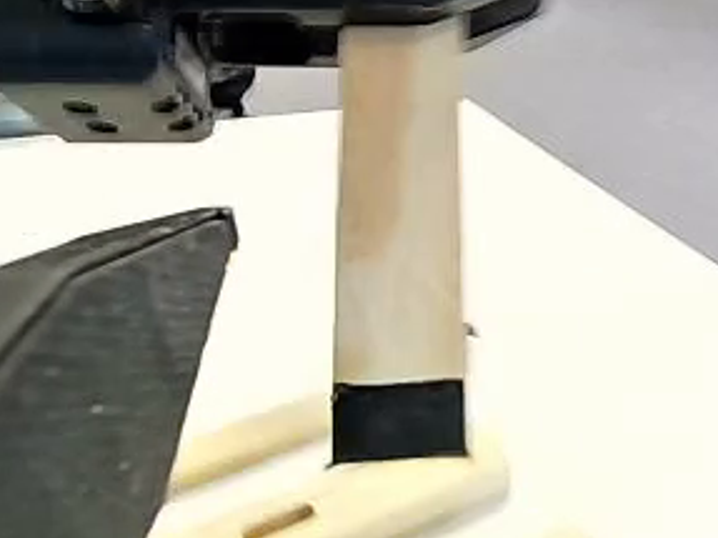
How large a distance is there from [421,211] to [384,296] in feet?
0.061

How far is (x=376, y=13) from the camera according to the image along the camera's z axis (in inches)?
5.39

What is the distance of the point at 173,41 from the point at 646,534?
0.322 meters

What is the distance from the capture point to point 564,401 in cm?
44.2

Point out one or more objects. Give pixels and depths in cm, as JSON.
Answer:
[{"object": "leg", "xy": [404, 241], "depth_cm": 15.2}]

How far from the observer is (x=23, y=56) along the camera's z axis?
0.143 metres

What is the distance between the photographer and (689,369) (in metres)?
0.463

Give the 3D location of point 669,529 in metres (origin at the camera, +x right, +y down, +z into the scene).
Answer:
(0.149, 0.126, 0.362)

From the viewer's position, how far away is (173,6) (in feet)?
0.468

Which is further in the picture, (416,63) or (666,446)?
(666,446)

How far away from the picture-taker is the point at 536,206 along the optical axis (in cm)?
65.7

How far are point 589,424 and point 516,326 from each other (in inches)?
3.92

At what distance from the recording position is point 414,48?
0.142m

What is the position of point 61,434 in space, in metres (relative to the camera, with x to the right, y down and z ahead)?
(-0.025, 0.014, 0.072)

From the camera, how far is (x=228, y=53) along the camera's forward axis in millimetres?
160

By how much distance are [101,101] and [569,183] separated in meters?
0.601
